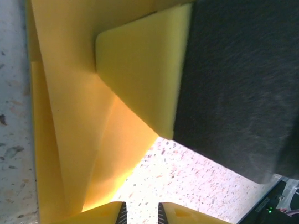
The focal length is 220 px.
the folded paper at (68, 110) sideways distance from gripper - 0.028 m to the left
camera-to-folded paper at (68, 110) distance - 0.079 m
